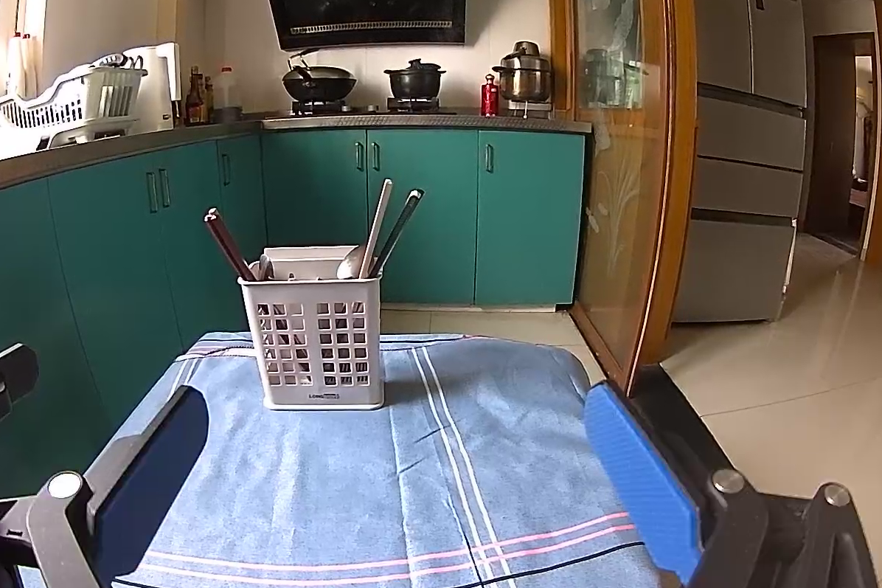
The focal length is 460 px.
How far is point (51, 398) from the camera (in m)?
0.634
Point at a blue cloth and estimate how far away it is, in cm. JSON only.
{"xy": [330, 570], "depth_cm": 28.5}
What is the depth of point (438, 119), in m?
1.630
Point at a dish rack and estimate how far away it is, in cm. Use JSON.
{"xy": [313, 324], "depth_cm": 45.3}
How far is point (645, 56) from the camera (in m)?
1.095
